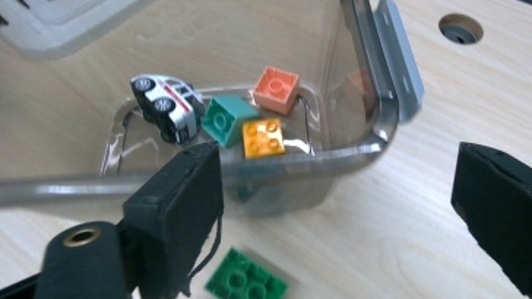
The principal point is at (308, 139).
Using a camera-centered coordinate system with x right, y down, z forward, where is the toy car, in centimeters? [-11.1, -2.8, 24.8]
